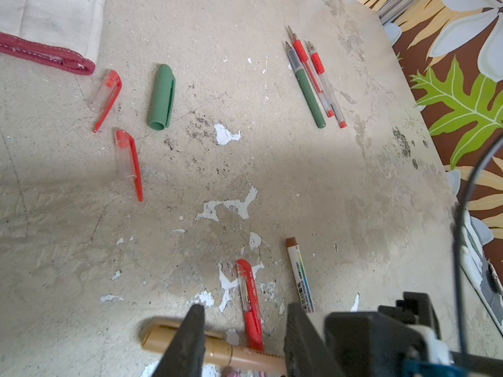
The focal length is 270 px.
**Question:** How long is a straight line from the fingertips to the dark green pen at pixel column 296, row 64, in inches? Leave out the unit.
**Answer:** 13.1

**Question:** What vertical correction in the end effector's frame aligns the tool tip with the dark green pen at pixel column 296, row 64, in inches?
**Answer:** up 1.6

